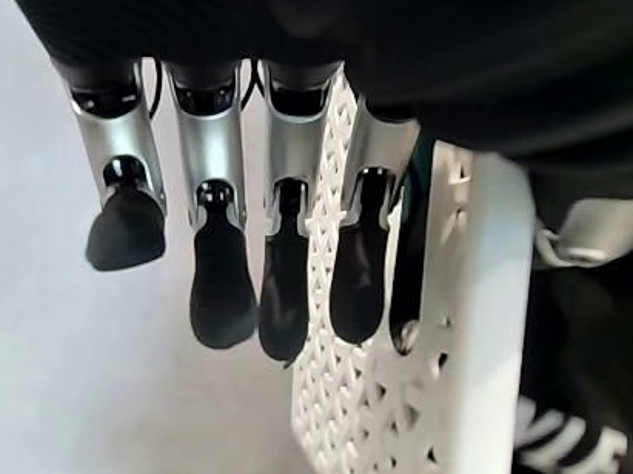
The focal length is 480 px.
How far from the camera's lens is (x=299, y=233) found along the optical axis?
15.2cm

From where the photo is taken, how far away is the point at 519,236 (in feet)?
0.41

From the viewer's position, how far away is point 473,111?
81mm

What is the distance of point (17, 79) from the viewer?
524 millimetres

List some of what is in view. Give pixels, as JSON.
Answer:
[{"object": "basket wall", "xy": [452, 374]}]

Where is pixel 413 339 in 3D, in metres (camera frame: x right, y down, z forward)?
(0.030, 0.032, 0.153)

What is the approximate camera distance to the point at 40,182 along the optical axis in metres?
0.56

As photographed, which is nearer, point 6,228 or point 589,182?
point 589,182

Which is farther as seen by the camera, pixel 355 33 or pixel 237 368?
pixel 237 368

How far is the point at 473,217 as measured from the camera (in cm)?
12.5

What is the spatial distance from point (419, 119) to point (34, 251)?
2.034ft

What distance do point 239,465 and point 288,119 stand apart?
0.68 meters

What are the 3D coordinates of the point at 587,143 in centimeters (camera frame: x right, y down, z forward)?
(4.3, -1.5, 8.5)

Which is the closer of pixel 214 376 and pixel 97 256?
pixel 97 256

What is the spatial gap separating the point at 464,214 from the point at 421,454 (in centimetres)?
7.2

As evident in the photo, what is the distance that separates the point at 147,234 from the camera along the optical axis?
117mm

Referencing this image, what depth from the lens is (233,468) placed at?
2.263ft

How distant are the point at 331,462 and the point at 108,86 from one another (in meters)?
0.18
